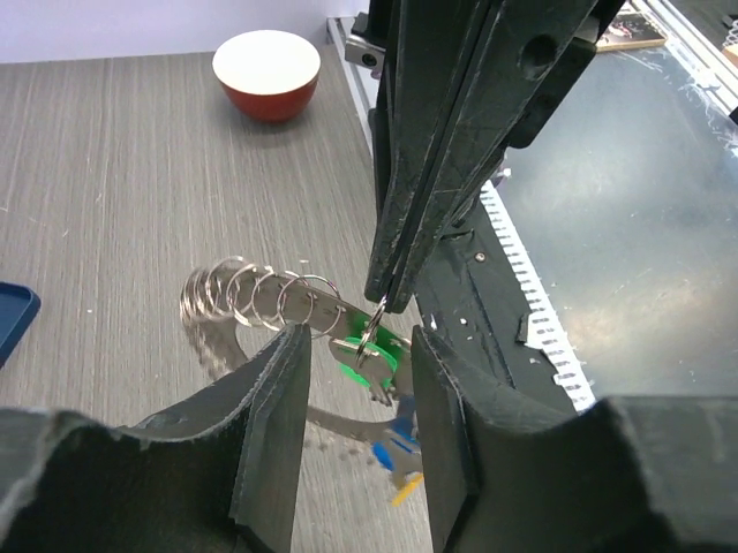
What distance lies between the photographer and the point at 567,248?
1.552 ft

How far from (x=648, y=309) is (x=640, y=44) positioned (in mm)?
478

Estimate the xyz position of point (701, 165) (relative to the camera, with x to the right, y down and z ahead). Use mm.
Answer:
(414, -142, 559)

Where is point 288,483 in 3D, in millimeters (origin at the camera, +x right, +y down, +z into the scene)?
(-19, 49, 107)

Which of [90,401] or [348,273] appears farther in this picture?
[348,273]

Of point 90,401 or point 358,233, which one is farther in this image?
point 358,233

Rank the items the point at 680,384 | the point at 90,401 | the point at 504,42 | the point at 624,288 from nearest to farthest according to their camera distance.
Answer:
the point at 504,42 < the point at 90,401 < the point at 680,384 < the point at 624,288

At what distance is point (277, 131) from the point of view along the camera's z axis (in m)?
0.531

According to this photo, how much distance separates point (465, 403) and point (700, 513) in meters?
0.053

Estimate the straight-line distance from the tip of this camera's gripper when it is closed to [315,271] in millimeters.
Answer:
292

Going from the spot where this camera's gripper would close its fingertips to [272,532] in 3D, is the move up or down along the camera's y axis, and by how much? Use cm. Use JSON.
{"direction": "down", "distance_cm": 3.3}

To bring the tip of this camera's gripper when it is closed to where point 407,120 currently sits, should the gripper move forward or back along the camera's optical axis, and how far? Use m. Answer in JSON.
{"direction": "back", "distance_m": 0.033}

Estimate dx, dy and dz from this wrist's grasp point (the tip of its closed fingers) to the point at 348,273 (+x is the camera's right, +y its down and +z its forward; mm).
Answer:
(-17, -23, 288)

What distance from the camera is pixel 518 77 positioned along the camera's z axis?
0.107 m

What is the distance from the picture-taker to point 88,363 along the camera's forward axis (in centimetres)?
37.2

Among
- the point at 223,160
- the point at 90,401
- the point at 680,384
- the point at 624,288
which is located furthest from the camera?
the point at 223,160

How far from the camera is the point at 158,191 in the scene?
0.471 m

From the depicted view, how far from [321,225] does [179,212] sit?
0.145 m

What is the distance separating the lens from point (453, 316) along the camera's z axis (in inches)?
16.61

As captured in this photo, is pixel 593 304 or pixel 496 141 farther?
pixel 593 304

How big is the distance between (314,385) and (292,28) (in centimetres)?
52.2

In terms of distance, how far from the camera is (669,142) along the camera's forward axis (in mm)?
576

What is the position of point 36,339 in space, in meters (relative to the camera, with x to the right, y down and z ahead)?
(-0.283, 0.051, 0.379)

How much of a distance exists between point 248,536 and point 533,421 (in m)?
0.051

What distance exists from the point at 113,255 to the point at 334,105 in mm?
310

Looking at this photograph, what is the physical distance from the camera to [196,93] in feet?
1.820

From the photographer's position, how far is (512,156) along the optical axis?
0.539 meters
